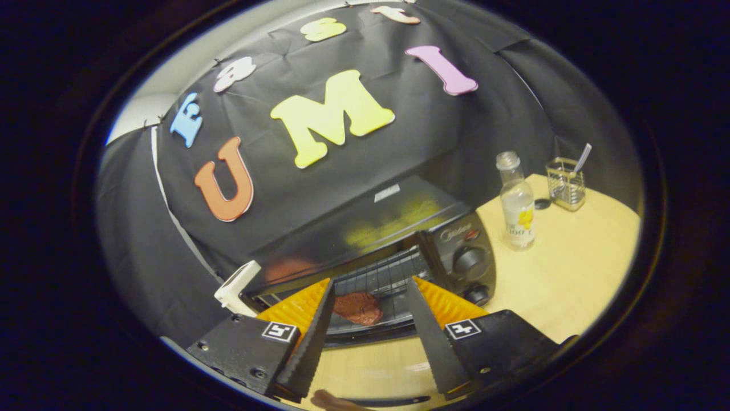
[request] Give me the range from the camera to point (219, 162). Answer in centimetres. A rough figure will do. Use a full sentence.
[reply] From the viewpoint of this photo, point (219, 162) is 52 cm away.
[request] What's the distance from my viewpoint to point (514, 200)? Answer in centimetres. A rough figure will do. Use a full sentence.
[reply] From where the picture was taken, point (514, 200) is about 22 cm away.
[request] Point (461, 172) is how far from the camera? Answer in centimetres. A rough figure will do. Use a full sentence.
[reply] The camera's distance to point (461, 172) comes out to 53 cm.
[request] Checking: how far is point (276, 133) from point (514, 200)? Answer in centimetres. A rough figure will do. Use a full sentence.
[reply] Taking depth into account, point (276, 133) and point (514, 200) are 66 cm apart.
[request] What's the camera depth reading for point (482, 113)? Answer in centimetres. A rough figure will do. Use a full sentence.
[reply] Point (482, 113) sits 47 cm from the camera.
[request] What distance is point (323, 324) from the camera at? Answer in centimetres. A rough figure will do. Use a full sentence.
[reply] The estimated depth of point (323, 324) from the camera is 9 cm.
